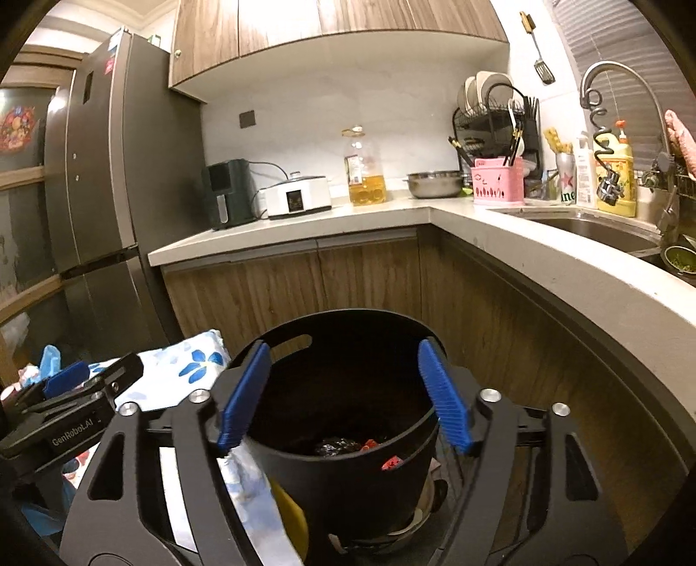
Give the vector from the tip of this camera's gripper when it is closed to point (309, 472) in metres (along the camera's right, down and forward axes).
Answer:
(-0.026, 0.099, 0.017)

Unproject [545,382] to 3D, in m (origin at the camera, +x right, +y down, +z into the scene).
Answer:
(0.264, 0.139, 0.253)

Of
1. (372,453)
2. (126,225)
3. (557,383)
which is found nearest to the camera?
(372,453)

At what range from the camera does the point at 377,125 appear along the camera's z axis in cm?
113.9

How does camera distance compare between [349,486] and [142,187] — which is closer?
[349,486]

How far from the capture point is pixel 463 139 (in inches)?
43.63

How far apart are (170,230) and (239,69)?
782 mm

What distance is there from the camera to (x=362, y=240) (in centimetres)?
76.6

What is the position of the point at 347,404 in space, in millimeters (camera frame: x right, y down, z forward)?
(4, 199, 383)

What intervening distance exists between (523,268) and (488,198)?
46.1 centimetres

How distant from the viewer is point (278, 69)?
0.941 metres

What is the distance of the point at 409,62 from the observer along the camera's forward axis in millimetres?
988

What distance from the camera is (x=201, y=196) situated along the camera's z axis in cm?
117.1

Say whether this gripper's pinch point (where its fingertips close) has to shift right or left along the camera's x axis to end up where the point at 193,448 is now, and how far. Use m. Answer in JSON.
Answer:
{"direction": "left", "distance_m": 0.043}

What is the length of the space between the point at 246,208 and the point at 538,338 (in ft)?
3.734

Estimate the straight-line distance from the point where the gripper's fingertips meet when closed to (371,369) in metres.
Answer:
0.250

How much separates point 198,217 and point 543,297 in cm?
135.0

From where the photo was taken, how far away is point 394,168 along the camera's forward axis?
3.948 ft

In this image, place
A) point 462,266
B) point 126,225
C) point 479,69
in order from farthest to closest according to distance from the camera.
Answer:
point 479,69 → point 126,225 → point 462,266

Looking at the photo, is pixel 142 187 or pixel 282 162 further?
pixel 282 162

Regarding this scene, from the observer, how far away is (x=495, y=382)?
1.362 feet

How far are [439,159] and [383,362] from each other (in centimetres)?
116.8

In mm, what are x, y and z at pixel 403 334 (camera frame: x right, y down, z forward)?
(71, 69, 310)

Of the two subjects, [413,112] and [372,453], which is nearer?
[372,453]

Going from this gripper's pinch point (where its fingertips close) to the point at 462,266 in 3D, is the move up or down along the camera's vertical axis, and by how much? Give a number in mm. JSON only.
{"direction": "up", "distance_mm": 62}

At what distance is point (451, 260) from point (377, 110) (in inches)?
35.60

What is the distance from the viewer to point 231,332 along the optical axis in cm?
88.7
